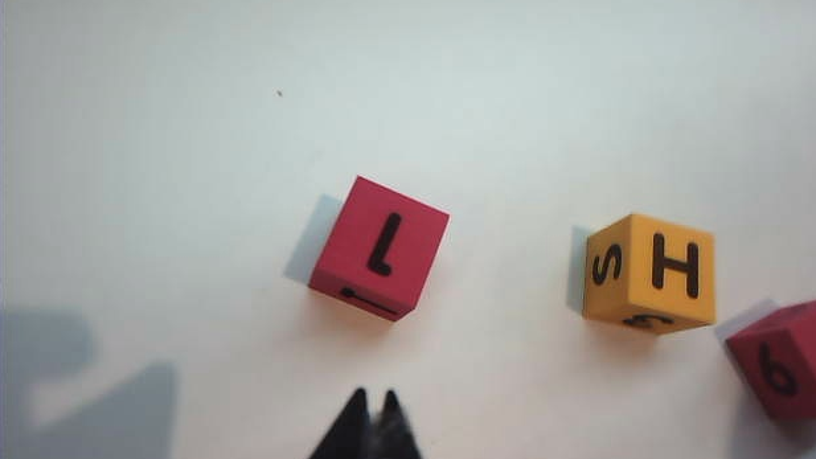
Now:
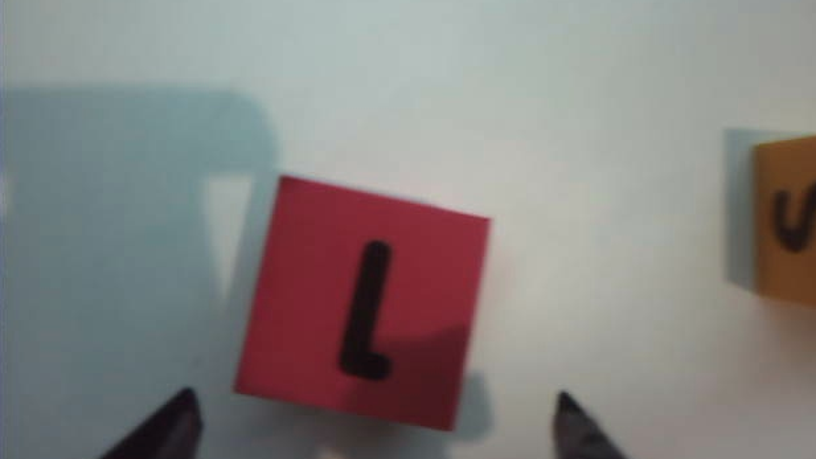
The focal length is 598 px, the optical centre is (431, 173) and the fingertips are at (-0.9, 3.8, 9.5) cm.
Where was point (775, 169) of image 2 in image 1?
[595, 245]
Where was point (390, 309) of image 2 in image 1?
[396, 245]
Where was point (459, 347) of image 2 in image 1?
[424, 271]
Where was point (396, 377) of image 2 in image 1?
[393, 277]
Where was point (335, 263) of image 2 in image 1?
[374, 219]
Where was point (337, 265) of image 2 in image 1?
[375, 220]
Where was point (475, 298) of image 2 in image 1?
[436, 250]
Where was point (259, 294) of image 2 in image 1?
[336, 225]
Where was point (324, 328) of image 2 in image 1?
[363, 247]
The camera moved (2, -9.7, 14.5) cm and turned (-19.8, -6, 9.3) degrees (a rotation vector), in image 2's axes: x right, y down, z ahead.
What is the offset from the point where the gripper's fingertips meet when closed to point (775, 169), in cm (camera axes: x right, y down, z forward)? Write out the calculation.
In image 1: (595, 245)
Lens distortion: small
Without the rotation = (595, 245) rotated by (19.8, 6, -9.3) degrees = (663, 0)
Disparity in y = 0 - 169 = -169 px
Pixels from centre = 0 - 173 = -173 px
Depth = (focal length * move down - pixels from centre * move ahead) / disparity = (598 * (-9.7) - (-173) * 14.5) / (-169) = (-5800.6 - (-2508.5)) / (-169) = -3292.1 / (-169) = 19.5 cm
Right of the camera = (x - centre x) * depth / focal length = (775 - 431) * 19.5 / 598 = 11.2 cm
Down from the camera = (y - centre y) * depth / focal length = (169 - 173) * 19.5 / 598 = -0.1 cm
From the fingertips = (right, down, depth) - fingertips = (11.2, -0.1, 19.5) - (-0.9, 3.8, 9.5) = (12.1, -3.9, 10.0) cm
Would closing now pinch that exact spot? no
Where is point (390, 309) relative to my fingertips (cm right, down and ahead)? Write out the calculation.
In image 1: (396, 245)
Lens distortion: small
Without the rotation = (396, 245) rotated by (19.8, 6, -9.3) degrees = (454, 36)
Disparity in y = 36 - 309 = -273 px
Pixels from centre = 36 - 173 = -137 px
Depth = (focal length * move down - pixels from centre * move ahead) / disparity = (598 * (-9.7) - (-137) * 14.5) / (-273) = (-5800.6 - (-1986.5)) / (-273) = -3814.1 / (-273) = 14.0 cm
Right of the camera = (x - centre x) * depth / focal length = (390 - 431) * 14.0 / 598 = -1.0 cm
Down from the camera = (y - centre y) * depth / focal length = (309 - 173) * 14.0 / 598 = 3.2 cm
From the fingertips = (right, down, depth) - fingertips = (-1.0, 3.2, 14.0) - (-0.9, 3.8, 9.5) = (-0.1, -0.6, 4.5) cm
Would closing now pinch that exact spot? no
